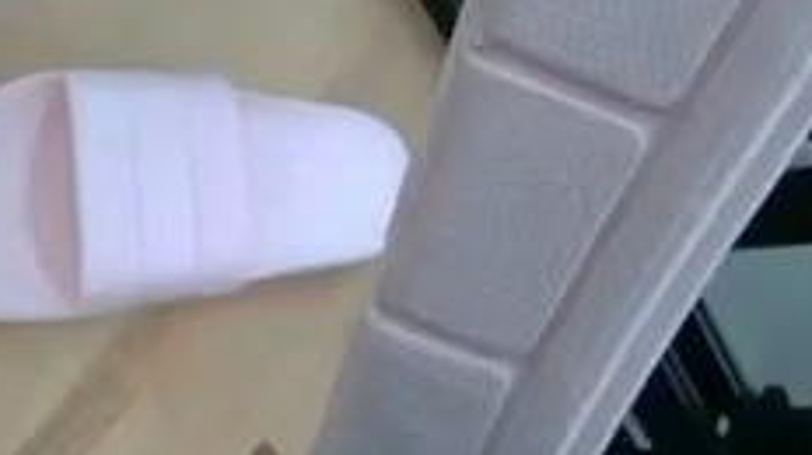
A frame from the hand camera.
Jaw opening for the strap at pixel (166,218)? 6.8 cm.
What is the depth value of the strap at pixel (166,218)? 45.6 cm.
